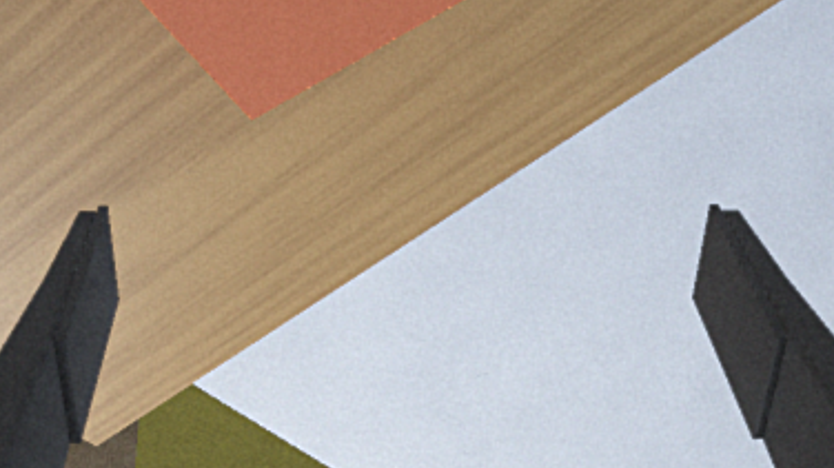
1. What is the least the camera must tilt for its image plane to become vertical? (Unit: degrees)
roughly 46°
